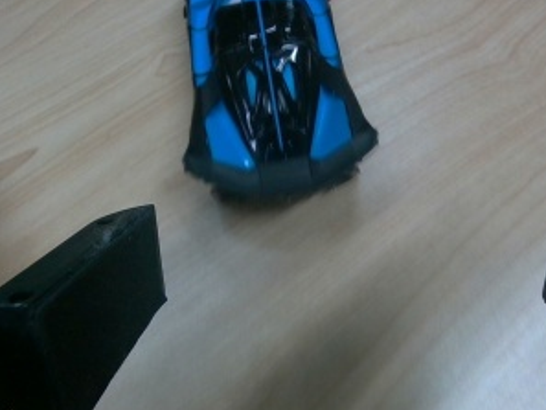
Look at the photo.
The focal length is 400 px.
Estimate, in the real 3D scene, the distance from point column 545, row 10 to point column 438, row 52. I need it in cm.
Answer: 6.7 cm
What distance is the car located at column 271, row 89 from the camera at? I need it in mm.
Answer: 155 mm
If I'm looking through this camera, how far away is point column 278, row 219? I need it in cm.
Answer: 16.5 cm
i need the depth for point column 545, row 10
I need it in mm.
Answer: 196 mm
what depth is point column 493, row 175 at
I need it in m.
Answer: 0.162 m
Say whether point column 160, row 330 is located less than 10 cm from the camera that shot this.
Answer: no
